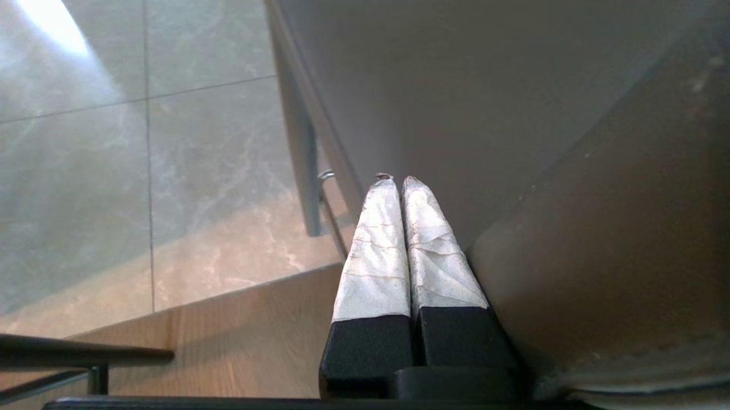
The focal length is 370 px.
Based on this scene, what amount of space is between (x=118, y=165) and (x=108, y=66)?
1.260 feet

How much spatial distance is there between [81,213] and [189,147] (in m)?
0.277

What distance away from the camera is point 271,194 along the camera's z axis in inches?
34.13

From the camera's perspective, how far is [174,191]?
85.6 centimetres

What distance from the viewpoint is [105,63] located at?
3.478ft

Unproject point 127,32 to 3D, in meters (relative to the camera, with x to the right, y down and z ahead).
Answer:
(-0.748, -0.555, 1.135)

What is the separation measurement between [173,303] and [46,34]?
1007 millimetres

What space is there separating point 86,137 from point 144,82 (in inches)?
8.74

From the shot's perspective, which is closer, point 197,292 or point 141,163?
point 197,292

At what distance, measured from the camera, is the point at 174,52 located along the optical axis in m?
1.099

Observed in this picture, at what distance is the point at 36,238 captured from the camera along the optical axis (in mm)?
777

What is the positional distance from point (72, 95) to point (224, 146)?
18.46 inches

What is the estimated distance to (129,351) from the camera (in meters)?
0.546

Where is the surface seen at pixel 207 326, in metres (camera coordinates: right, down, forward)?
(-0.310, 0.225, 0.711)

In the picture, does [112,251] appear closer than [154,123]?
Yes

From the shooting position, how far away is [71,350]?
431 mm

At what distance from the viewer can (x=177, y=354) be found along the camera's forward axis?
682 mm

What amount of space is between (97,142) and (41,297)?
39.7cm

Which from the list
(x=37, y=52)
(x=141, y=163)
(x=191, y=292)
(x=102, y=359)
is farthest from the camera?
(x=37, y=52)

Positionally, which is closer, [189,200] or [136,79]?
[189,200]

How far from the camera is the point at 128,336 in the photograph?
693mm

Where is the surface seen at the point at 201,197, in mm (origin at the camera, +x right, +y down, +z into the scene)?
(-384, -30, 852)

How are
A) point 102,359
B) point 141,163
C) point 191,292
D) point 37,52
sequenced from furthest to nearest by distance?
1. point 37,52
2. point 141,163
3. point 191,292
4. point 102,359
